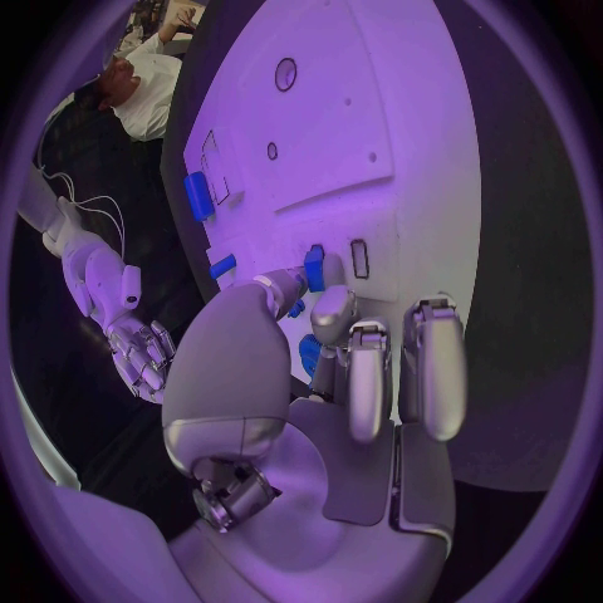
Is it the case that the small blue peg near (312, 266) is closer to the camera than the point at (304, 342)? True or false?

True.

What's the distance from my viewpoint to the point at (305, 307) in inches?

7.5 inches.

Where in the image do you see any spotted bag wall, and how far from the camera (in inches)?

Can't see any spotted bag wall.

